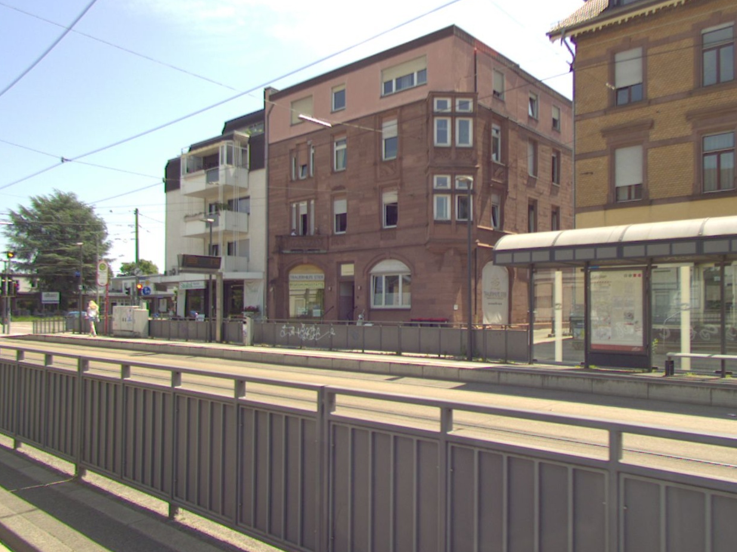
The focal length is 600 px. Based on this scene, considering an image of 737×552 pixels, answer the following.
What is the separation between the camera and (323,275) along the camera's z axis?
1319 inches

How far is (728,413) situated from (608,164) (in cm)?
1536

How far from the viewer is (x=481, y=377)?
12547mm

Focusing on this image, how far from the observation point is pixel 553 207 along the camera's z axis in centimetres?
3576

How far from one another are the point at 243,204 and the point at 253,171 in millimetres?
2561

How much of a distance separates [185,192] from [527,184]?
22267 mm

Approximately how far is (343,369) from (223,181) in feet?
81.8

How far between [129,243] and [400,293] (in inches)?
788

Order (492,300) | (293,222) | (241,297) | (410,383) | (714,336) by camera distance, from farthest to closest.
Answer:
(241,297)
(293,222)
(492,300)
(714,336)
(410,383)

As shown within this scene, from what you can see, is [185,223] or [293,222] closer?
[293,222]

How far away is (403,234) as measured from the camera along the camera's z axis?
29553mm

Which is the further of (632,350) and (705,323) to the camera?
(705,323)

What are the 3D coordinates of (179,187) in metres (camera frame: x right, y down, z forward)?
(-13.83, -6.31, 44.21)

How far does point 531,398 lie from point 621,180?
14.6 meters

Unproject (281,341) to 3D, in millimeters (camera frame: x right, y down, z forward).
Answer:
(-2977, 2200, 20575)

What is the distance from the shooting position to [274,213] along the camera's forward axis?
36.6 m

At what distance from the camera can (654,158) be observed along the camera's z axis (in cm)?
2175

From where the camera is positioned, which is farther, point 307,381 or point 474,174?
point 474,174

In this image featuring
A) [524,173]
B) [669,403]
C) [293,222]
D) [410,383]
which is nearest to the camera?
[669,403]

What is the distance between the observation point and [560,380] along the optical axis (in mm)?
11391

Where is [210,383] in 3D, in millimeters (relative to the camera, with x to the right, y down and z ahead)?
(-3568, 2371, 13509)

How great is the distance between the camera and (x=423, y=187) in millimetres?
28873

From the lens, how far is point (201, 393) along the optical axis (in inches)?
469
